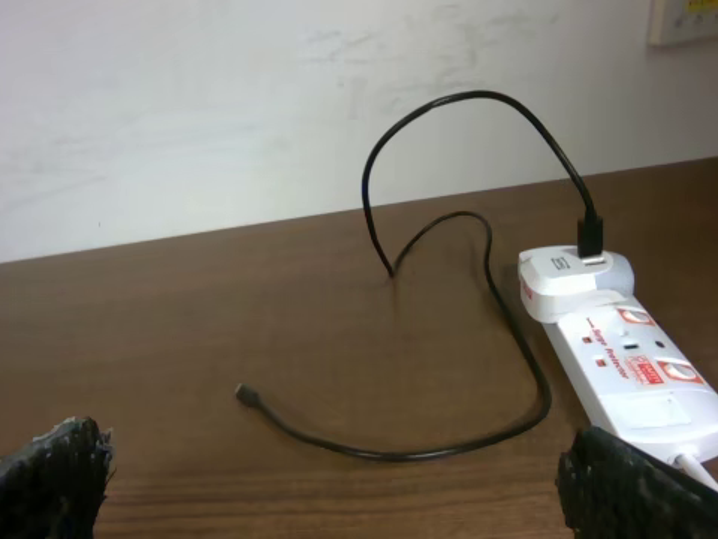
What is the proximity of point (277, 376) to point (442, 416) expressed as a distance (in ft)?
0.43

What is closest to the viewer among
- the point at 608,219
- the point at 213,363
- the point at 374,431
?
the point at 374,431

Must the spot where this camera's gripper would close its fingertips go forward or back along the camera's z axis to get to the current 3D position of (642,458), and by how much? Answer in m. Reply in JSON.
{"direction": "back", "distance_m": 0.017}

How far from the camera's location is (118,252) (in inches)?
24.94

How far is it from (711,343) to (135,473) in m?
0.40

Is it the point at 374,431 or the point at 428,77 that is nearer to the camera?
the point at 374,431

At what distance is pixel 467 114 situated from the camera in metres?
0.59

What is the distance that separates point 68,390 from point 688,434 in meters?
0.44

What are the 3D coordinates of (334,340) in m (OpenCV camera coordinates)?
(-0.021, 0.060, 0.407)

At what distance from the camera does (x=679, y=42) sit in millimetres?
550

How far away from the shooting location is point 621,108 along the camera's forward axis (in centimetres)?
58.9

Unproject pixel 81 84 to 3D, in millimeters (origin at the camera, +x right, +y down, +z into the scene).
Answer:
(-325, -216, 552)

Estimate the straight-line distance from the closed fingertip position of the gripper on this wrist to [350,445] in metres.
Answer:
0.23

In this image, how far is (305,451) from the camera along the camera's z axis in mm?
310

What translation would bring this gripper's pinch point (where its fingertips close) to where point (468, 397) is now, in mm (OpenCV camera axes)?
(78, 52, 237)

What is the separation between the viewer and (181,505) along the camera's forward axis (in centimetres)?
28.6

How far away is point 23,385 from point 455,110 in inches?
20.94

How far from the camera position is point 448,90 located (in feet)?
1.88

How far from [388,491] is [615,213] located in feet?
1.33

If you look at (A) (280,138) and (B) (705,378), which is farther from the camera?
(A) (280,138)

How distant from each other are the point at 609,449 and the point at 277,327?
14.60 inches

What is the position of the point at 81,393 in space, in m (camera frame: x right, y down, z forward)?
(-0.230, 0.102, 0.390)

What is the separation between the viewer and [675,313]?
37.7cm

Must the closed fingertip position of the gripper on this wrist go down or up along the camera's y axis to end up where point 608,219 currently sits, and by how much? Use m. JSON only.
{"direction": "up", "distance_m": 0.088}

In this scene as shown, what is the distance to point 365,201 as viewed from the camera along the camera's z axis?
0.58 metres

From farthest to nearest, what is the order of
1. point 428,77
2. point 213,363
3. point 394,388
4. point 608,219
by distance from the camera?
1. point 428,77
2. point 608,219
3. point 213,363
4. point 394,388

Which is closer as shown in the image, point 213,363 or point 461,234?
point 213,363
